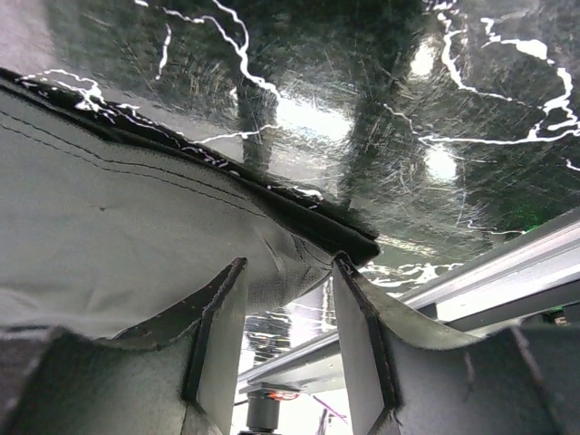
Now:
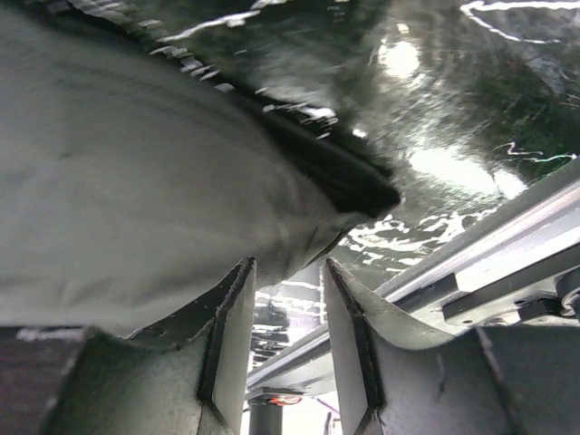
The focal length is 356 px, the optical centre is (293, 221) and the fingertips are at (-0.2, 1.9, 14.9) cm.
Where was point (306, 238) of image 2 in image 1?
[300, 274]
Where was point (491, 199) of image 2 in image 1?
[458, 256]
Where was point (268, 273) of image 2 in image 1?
[267, 299]
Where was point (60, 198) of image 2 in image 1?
[96, 234]
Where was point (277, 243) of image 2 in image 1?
[275, 277]
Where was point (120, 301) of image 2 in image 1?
[138, 310]
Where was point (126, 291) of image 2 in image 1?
[143, 303]
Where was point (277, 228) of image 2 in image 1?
[276, 266]
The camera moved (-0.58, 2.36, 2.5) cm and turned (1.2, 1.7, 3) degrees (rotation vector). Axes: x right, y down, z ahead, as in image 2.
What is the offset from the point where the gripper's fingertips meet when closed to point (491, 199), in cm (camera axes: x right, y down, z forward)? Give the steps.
Same point in image 1: (458, 256)
Lens distortion: small
Without the rotation = (458, 256) rotated by (-1.2, -1.7, -3) degrees = (447, 255)
Parallax in y = 255 - 199 = 56 px
Pixels from centre = 255 - 221 = 34 px
Depth = (focal length × move down - pixels from centre × move ahead) / parallax = (356 × 2.36 - 34 × 2.5) / 56 = (840.16 - 85) / 56 = 755.16 / 56 = 13.5 cm
Right of the camera = (x - centre x) × depth / focal length = (491 - 293) × 13.5 / 356 = 7.5 cm
Down from the camera = (y - centre y) × depth / focal length = (199 - 221) × 13.5 / 356 = -0.8 cm
Offset = (right, down, depth) - fingertips = (7.5, -0.8, 13.5) - (-0.2, 1.9, 14.9) = (7.7, -2.7, -1.4) cm
Would closing now pinch that exact spot? no
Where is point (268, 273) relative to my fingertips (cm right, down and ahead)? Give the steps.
Same point in image 1: (267, 299)
Lens distortion: small
Without the rotation = (267, 299) rotated by (-1.2, -1.7, -3) degrees = (261, 309)
Parallax in y = 309 - 273 = 36 px
Pixels from centre = 309 - 221 = 88 px
Depth = (focal length × move down - pixels from centre × move ahead) / parallax = (356 × 2.36 - 88 × 2.5) / 36 = (840.16 - 220) / 36 = 620.16 / 36 = 17.2 cm
Right of the camera = (x - centre x) × depth / focal length = (268 - 293) × 17.2 / 356 = -1.2 cm
Down from the camera = (y - centre y) × depth / focal length = (273 - 221) × 17.2 / 356 = 2.5 cm
Offset = (right, down, depth) - fingertips = (-1.2, 2.5, 17.2) - (-0.2, 1.9, 14.9) = (-1.0, 0.6, 2.3) cm
Would closing now pinch that exact spot? no
